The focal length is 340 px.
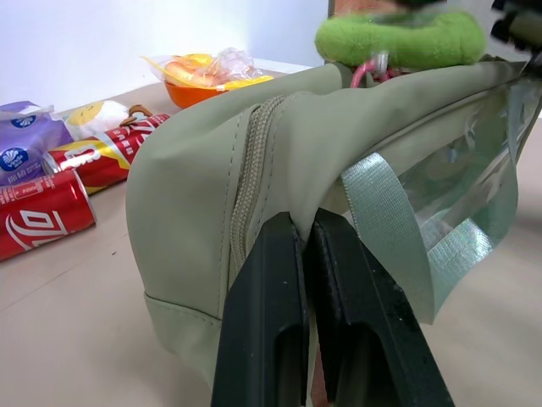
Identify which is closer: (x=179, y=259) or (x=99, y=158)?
(x=179, y=259)

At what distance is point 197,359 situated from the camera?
0.147 m

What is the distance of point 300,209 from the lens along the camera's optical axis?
9.3 centimetres

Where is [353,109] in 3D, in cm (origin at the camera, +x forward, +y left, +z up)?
(10.8, -2.6, 3.0)

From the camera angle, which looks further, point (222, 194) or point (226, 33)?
point (226, 33)

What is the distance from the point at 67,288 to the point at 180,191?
0.602 feet

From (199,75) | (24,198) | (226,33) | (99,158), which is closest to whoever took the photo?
(24,198)

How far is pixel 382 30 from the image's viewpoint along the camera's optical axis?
0.154 meters

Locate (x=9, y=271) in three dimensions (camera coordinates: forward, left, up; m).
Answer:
(0.259, 0.206, -0.053)

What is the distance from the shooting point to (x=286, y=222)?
9.0 centimetres

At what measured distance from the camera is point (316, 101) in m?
0.115

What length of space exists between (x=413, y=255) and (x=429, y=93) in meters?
0.061

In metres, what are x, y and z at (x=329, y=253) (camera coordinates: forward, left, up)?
(0.071, -0.012, -0.011)

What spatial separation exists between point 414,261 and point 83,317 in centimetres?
21.3

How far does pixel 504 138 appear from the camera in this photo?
6.98 inches

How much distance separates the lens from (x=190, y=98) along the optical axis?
503 millimetres

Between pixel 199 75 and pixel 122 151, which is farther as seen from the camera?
pixel 199 75

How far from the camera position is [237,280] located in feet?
0.226

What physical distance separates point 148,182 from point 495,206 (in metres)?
0.183

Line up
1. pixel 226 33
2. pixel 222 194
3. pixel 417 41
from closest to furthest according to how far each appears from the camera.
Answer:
1. pixel 222 194
2. pixel 417 41
3. pixel 226 33

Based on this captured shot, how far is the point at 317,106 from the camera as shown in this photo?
111 millimetres

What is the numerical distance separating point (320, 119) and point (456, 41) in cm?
9.3
